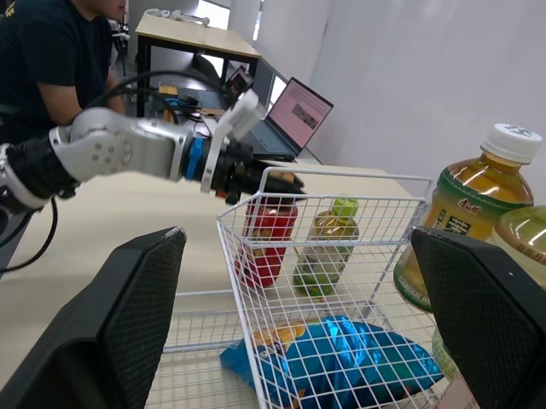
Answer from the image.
Of the person at (51,60) and the surface at (165,139), the camera is closer to the surface at (165,139).
The surface at (157,309) and the person at (51,60) sit about 1059 millimeters from each other.
Looking at the surface at (489,143) and the surface at (325,388), the camera sits closer to the surface at (489,143).
Subtracting the depth of the surface at (157,309) from that of the surface at (219,139) gives 265 millimeters.
The range from the camera to the surface at (70,47) is 887 millimeters.
